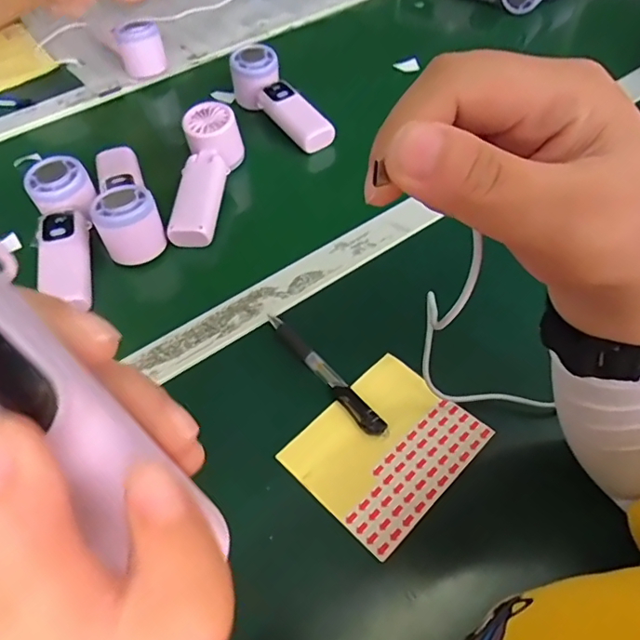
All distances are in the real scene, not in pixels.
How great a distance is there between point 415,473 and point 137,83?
62.5 cm

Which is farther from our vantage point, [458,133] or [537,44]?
[537,44]

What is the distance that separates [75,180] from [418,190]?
46.1cm

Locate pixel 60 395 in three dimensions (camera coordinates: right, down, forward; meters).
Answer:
(-0.045, 0.013, 0.092)

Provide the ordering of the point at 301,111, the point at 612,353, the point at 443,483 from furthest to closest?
the point at 301,111 > the point at 443,483 > the point at 612,353

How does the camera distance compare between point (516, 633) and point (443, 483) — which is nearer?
point (516, 633)

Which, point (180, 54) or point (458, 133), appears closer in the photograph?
point (458, 133)

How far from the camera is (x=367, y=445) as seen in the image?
0.377m

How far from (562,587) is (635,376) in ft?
0.356

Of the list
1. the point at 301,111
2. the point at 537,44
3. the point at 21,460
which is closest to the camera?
the point at 21,460

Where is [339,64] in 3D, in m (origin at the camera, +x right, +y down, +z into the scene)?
(0.027, -0.359, 0.748)

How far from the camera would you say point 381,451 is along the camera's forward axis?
37.4 cm

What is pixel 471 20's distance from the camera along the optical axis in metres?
0.839

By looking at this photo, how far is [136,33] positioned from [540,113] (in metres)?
0.681

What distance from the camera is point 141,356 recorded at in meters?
0.436

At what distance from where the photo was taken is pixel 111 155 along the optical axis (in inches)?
22.60

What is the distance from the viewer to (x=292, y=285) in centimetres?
47.2

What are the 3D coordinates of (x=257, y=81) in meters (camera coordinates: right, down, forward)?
(-0.073, -0.278, 0.620)

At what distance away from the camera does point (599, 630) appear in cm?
22.0

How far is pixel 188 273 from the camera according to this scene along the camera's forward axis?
536mm

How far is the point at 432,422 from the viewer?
1.263 ft

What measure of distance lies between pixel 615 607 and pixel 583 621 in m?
0.015

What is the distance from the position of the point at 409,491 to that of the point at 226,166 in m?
0.375
